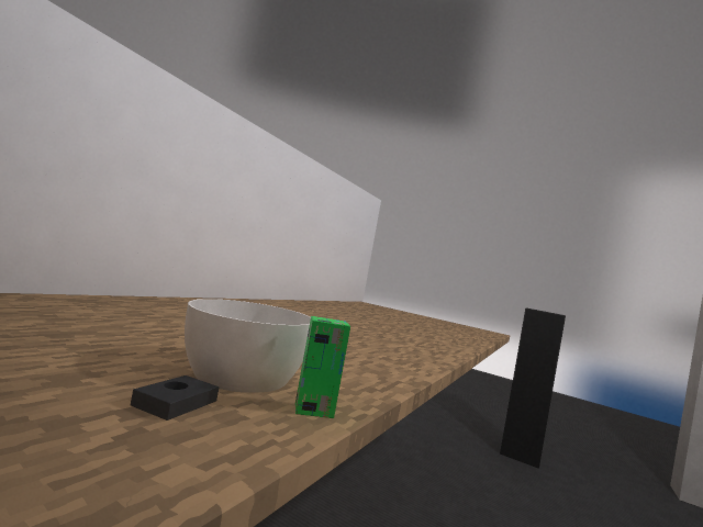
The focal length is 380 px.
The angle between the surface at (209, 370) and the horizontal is 66°.
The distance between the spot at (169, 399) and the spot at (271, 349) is 11.5 cm.
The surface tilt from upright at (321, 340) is 0°.
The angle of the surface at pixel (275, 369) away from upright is 18°.
